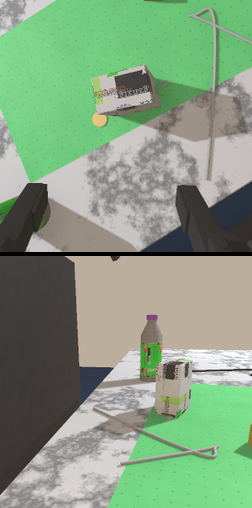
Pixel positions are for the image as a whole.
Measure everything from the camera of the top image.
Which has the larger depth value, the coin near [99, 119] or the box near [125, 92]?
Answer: the coin
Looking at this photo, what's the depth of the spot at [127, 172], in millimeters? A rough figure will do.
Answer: 411 millimeters
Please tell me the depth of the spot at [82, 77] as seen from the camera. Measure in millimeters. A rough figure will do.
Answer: 427 millimeters
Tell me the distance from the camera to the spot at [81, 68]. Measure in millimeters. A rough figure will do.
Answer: 427 millimeters
